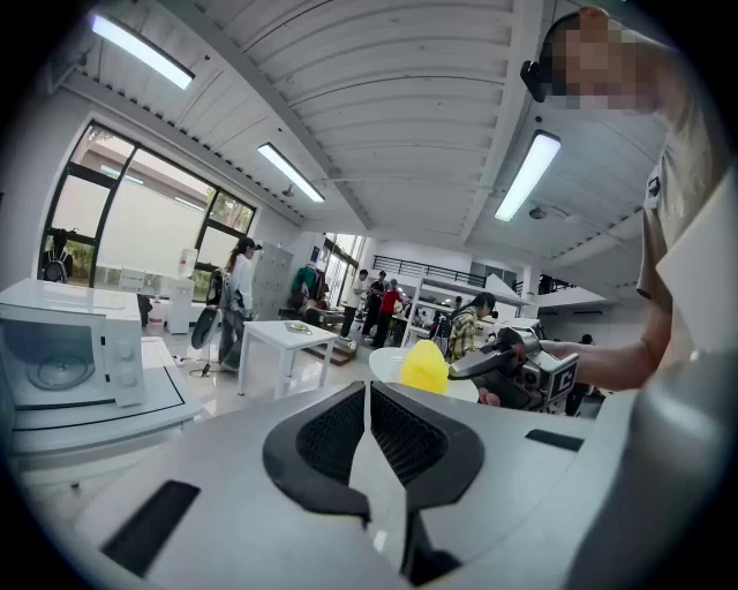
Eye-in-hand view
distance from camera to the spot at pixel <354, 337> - 14.0 ft
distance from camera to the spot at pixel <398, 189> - 7.8 ft
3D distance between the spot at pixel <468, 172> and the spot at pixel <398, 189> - 3.4 ft
